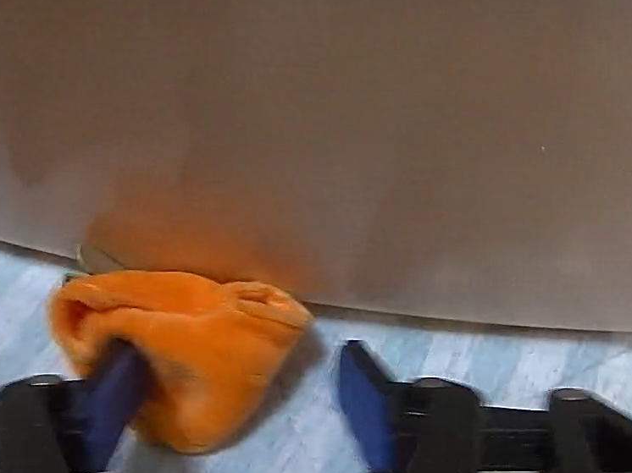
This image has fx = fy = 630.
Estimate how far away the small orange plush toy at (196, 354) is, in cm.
14.7
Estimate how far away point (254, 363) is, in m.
0.142
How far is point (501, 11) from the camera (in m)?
0.082
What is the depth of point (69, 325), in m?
0.138
